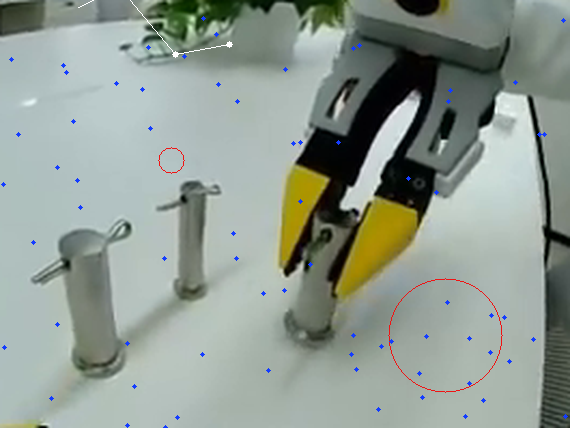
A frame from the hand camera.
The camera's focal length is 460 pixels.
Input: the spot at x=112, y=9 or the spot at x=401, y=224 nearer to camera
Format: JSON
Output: {"result": "spot at x=401, y=224"}
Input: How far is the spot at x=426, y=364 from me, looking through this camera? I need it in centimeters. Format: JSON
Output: {"result_cm": 22.5}
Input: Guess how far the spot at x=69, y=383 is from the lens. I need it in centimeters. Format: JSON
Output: {"result_cm": 17.7}
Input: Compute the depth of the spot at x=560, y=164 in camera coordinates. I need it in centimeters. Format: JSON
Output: {"result_cm": 203.2}
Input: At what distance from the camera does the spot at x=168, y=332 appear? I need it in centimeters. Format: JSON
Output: {"result_cm": 21.7}
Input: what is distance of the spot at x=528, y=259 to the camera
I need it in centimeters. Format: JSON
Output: {"result_cm": 34.8}
